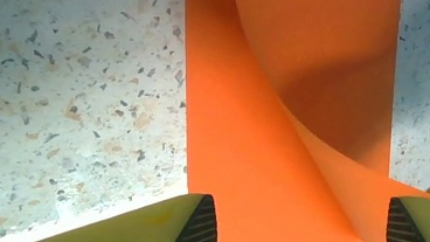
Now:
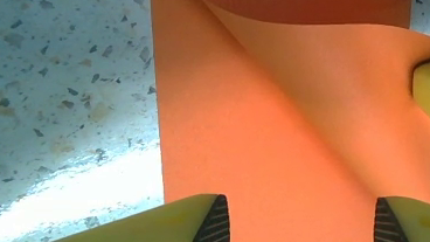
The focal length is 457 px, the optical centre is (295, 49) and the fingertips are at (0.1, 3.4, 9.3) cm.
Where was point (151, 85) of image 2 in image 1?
[182, 101]
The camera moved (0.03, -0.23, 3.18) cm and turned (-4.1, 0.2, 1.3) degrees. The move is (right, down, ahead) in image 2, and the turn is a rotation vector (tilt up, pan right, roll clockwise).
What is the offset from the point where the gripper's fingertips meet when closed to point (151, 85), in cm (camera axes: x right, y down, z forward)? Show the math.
Match in image 1: (182, 101)
Lens distortion: small
Corrected for the turn = (182, 101) rotated by (4.1, -0.2, -1.3) degrees = (182, 71)
Disparity in x = 182 - 151 = 31 px
Pixels from centre = 182 - 295 = -113 px
Depth = (focal length · move right - pixels from centre · move ahead) / disparity = (457 · 0.03 - (-113) · 3.18) / 31 = (13.71 - (-359.34)) / 31 = 373.05 / 31 = 12.0 cm
Right of the camera = (x - centre x) · depth / focal length = (151 - 295) · 12.0 / 457 = -3.8 cm
Down from the camera = (y - centre y) · depth / focal length = (85 - 49) · 12.0 / 457 = 0.9 cm
From the fingertips = (right, down, depth) - fingertips = (-3.8, 0.9, 12.0) - (0.1, 3.4, 9.3) = (-3.9, -2.5, 2.7) cm
Would the fingertips close on that exact spot? no
